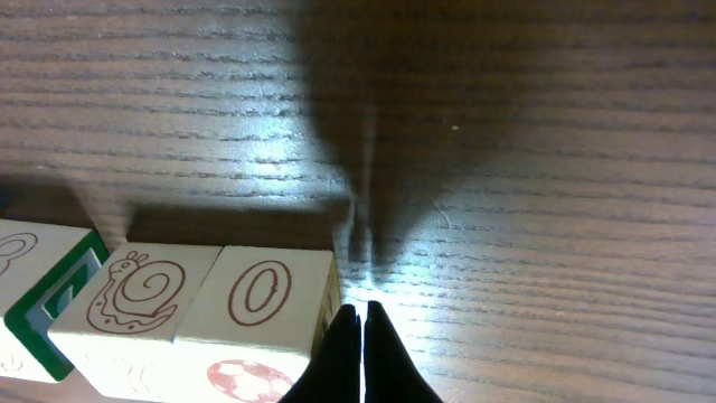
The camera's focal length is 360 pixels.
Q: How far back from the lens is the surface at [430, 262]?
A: 3.7 in
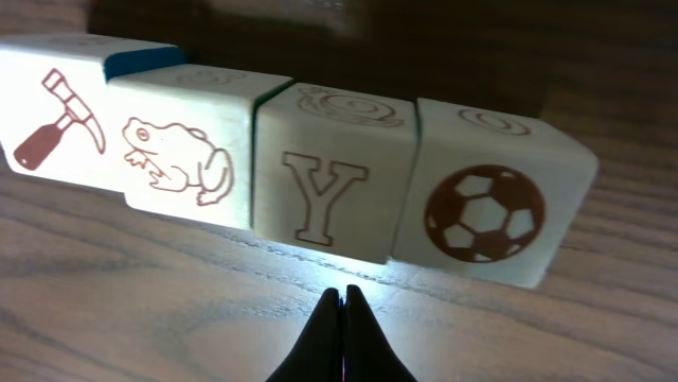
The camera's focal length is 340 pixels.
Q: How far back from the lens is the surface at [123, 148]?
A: 2.8 in
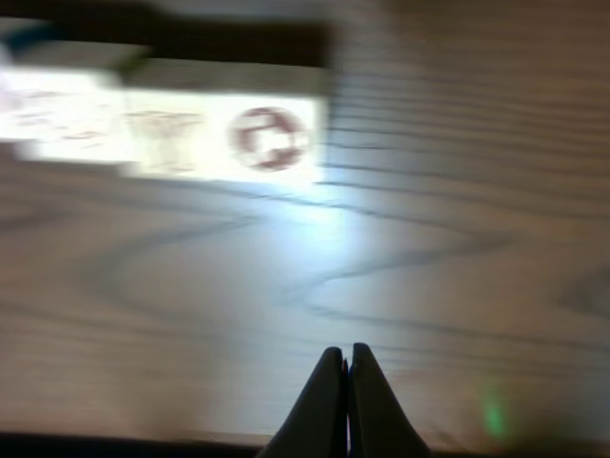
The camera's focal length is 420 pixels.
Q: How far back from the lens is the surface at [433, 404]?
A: 9.9 in
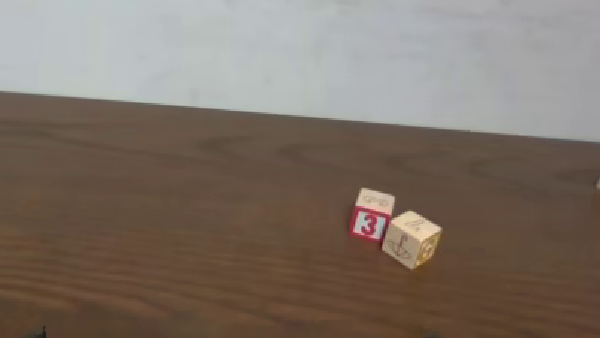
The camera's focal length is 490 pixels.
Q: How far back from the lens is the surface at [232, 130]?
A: 22.0 in
